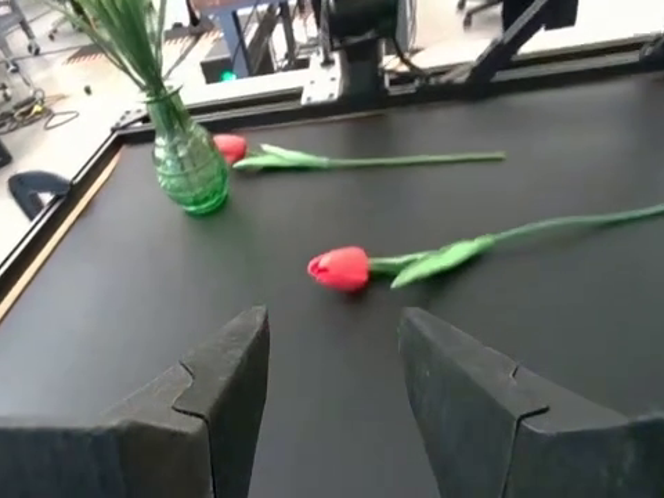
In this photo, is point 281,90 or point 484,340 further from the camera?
point 281,90

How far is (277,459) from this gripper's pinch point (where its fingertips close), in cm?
20.9

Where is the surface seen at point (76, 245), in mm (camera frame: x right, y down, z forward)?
(-295, -4, 496)

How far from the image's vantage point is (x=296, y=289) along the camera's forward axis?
0.39m

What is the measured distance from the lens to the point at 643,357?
0.972 ft

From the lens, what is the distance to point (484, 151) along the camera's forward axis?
1.631ft

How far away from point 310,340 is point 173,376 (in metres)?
0.28

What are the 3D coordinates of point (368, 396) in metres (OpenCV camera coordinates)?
(0.024, 0.100, 0.304)

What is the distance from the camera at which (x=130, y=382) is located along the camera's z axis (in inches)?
13.45

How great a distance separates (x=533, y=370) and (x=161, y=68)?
0.38m

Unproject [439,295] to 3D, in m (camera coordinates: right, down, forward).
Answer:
(0.083, 0.036, 0.358)

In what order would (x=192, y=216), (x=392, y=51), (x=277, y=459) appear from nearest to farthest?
(x=277, y=459)
(x=192, y=216)
(x=392, y=51)

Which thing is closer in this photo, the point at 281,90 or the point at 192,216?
the point at 192,216

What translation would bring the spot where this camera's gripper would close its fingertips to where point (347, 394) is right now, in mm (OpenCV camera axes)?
(8, 80, 198)

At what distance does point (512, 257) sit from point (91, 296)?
38.9 centimetres

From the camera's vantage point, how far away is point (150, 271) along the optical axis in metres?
0.44

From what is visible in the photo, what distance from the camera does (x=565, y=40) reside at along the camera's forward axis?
1.997 feet

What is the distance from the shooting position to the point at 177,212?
0.51 meters

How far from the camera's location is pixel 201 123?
65.0 cm

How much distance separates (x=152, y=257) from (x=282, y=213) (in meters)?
0.14

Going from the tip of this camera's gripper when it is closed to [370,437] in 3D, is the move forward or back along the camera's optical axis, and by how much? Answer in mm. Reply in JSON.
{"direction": "forward", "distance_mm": 173}

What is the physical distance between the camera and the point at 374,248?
412mm

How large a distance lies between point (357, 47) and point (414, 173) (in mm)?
191

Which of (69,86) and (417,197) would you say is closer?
(417,197)

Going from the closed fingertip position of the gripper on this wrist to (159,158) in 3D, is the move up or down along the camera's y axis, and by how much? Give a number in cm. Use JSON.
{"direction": "up", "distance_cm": 11.4}

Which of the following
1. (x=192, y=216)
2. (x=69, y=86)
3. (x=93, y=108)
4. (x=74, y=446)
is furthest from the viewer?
(x=69, y=86)

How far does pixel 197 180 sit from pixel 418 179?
23.2 centimetres
